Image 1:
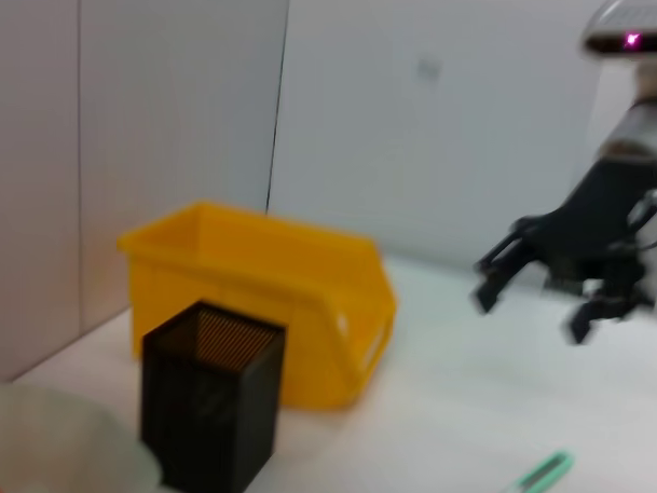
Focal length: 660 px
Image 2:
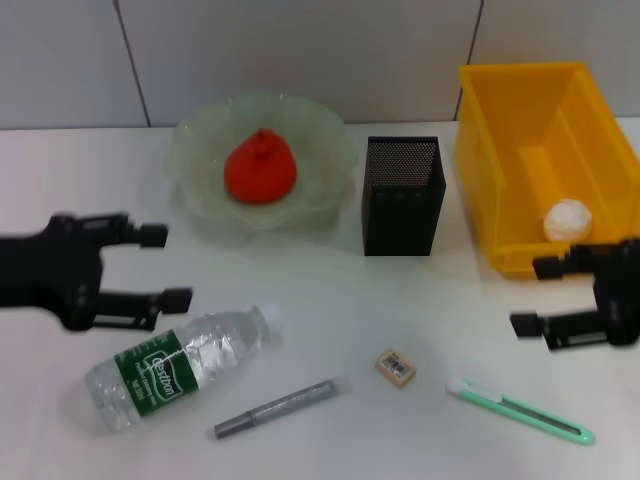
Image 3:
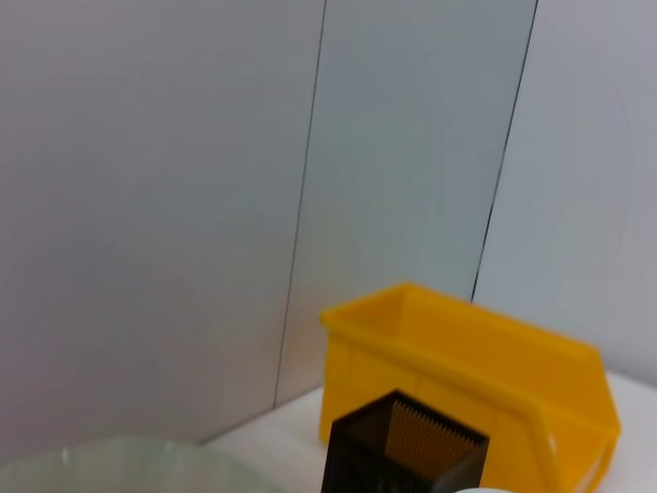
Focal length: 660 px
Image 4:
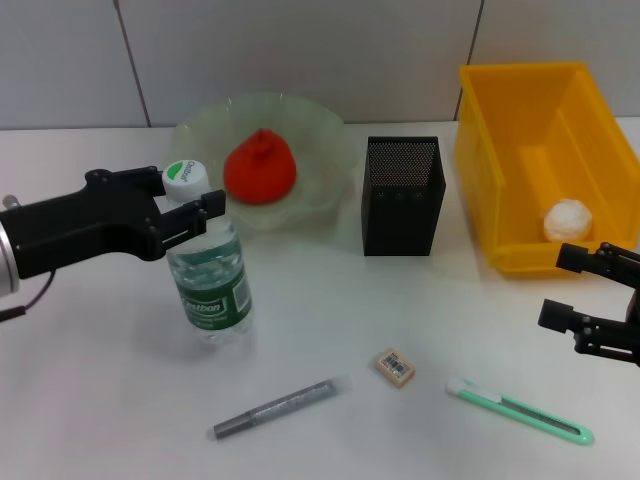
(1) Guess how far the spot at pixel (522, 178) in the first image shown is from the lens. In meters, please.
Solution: 0.86 m
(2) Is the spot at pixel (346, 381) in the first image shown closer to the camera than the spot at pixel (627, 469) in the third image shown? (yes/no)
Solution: Yes
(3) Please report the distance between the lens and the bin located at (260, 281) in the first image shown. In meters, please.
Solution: 0.50 m
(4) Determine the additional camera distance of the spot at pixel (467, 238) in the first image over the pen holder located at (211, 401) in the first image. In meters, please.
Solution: 0.50 m
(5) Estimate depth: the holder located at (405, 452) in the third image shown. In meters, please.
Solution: 0.44 m
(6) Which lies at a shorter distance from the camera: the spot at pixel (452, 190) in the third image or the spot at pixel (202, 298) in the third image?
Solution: The spot at pixel (202, 298) in the third image
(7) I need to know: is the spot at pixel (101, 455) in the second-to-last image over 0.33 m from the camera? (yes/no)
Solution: Yes
